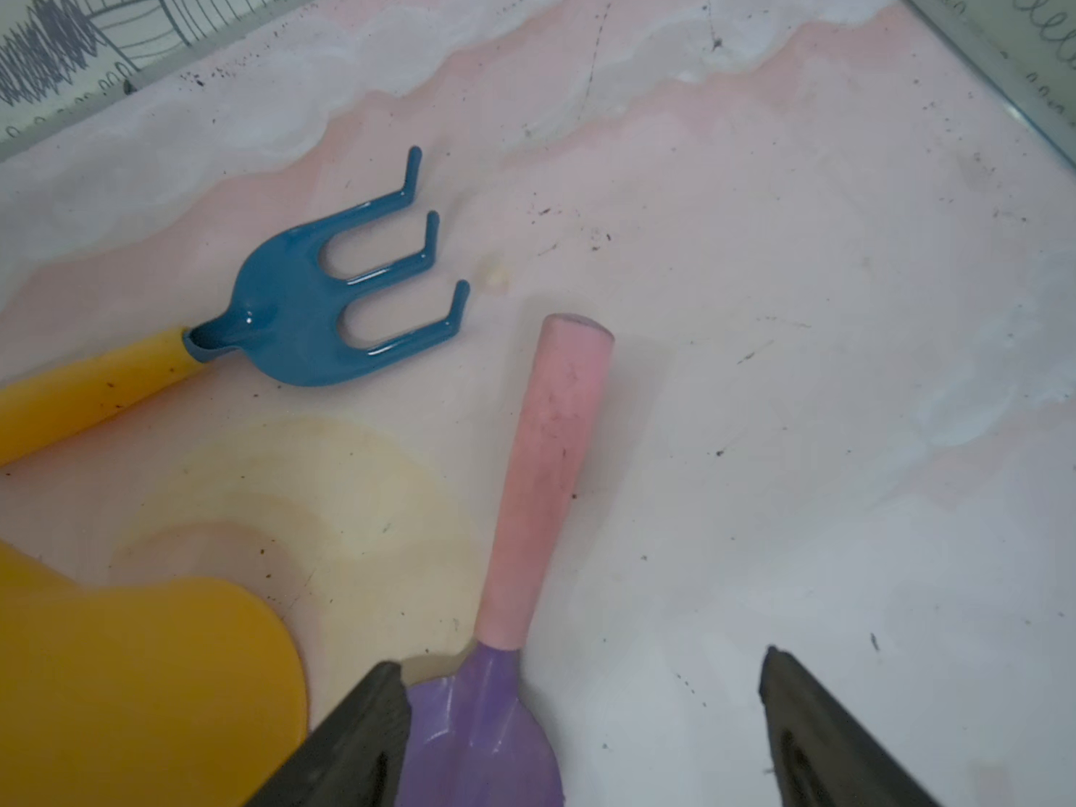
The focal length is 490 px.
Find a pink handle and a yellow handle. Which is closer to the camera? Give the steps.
Pink handle: pixel (551, 448), depth ≈ 15.5 cm
Yellow handle: pixel (64, 401), depth ≈ 18.3 cm
Comparison: 15.5 < 18.3
Answer: pink handle
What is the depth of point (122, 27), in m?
0.25
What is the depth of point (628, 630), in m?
0.17
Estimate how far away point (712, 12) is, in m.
0.23
